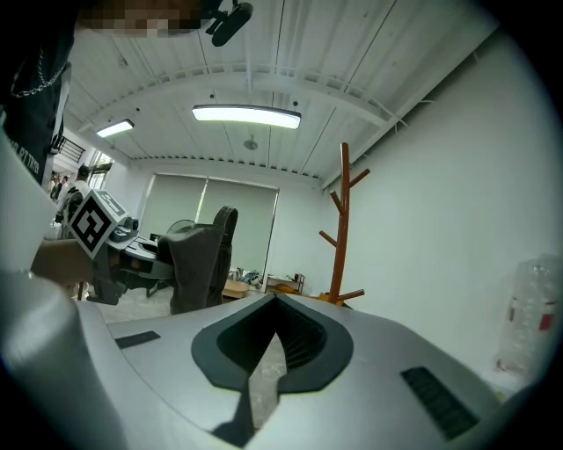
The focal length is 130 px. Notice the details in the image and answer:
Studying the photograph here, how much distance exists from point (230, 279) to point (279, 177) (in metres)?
2.309

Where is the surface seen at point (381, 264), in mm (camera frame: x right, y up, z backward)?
(1028, -375, -1141)

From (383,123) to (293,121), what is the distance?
989 mm

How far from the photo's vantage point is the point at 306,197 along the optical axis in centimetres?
284.8

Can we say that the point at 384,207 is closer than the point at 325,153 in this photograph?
Yes

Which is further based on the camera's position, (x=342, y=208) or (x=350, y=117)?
(x=350, y=117)

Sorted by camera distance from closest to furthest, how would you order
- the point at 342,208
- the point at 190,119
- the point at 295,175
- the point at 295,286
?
the point at 342,208, the point at 190,119, the point at 295,286, the point at 295,175

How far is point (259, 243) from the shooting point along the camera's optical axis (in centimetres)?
275.8

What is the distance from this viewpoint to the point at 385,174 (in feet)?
4.076

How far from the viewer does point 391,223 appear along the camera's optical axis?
3.622 ft

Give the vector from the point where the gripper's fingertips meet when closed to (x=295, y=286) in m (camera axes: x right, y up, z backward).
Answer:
(0.287, -1.079, -2.319)

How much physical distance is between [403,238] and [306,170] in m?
2.204

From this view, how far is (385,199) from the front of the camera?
122.5 cm

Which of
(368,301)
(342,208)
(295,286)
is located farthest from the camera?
(295,286)

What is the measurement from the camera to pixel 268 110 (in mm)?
1040

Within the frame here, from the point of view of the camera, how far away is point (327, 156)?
6.773 ft

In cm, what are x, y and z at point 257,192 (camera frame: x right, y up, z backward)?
(-51.9, 79.0, -288.2)

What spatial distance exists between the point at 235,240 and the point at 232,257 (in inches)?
14.00

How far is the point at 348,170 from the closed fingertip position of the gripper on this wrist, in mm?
501

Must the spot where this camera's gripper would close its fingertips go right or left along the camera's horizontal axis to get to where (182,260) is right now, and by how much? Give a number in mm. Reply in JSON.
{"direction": "left", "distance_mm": 111}

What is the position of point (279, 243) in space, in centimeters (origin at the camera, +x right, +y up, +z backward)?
(-2.6, -31.8, -267.4)

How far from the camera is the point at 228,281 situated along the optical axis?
2.267 meters

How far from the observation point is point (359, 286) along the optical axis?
4.461 feet

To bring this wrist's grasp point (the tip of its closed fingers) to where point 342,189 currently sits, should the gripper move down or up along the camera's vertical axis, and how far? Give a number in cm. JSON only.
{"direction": "up", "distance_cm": 18.8}

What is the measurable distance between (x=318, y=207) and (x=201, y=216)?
8.502ft

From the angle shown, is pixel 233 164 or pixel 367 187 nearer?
pixel 367 187

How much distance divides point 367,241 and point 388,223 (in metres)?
0.344
